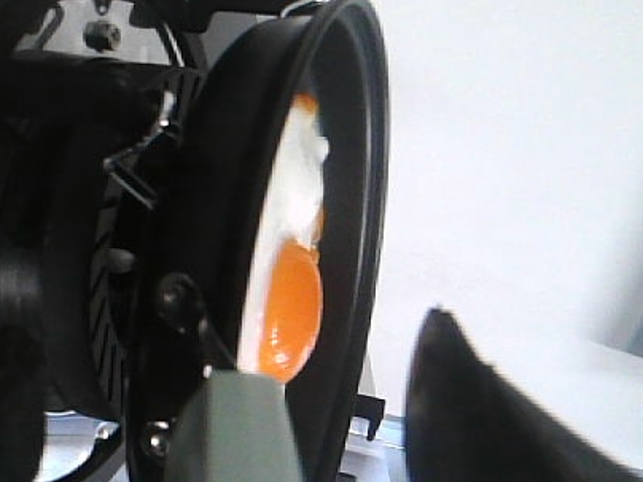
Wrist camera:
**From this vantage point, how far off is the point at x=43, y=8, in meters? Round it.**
approximately 0.19 m

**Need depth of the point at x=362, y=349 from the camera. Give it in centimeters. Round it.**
approximately 29 cm

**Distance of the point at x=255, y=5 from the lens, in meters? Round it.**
approximately 0.25 m

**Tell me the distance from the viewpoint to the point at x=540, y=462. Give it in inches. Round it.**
approximately 3 in

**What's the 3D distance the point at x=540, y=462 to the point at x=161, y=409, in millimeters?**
approximately 85 mm

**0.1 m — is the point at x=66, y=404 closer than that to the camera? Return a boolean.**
false

